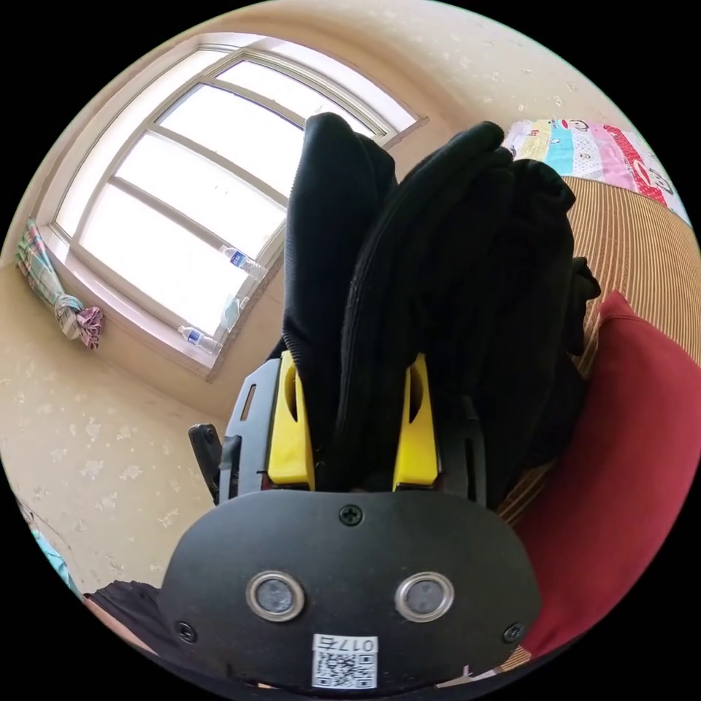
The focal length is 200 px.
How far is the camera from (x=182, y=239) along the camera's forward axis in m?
0.844
